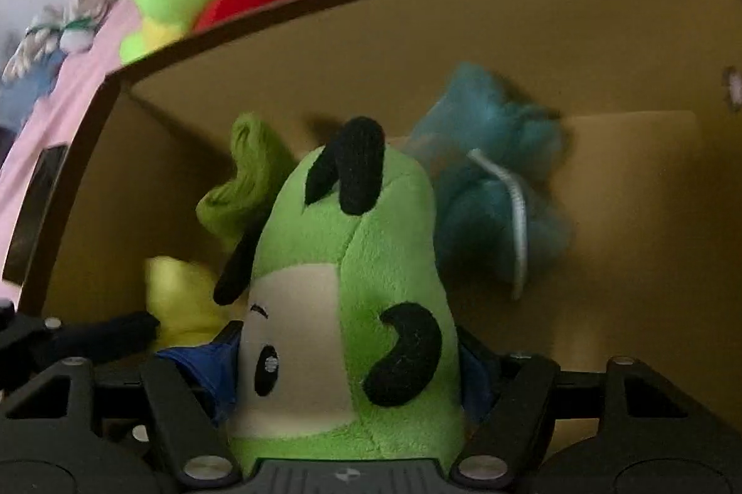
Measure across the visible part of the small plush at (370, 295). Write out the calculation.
Physical size ~ 4.7 cm
Edge pixels: (248, 308), (443, 288)
Apparent size = sqrt((443 - 248)**2 + (308 - 288)**2) = 196 px
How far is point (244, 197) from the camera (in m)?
0.207
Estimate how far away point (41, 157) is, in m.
0.463
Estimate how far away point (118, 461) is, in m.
0.053
